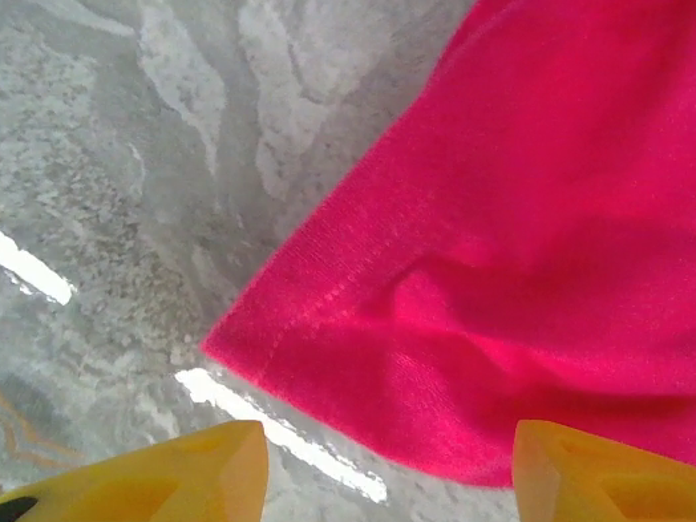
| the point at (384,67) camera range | 111 mm |
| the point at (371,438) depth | 130 mm |
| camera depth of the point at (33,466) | 117 mm |
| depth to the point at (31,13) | 95 mm |
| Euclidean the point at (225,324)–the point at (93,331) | 27 mm |
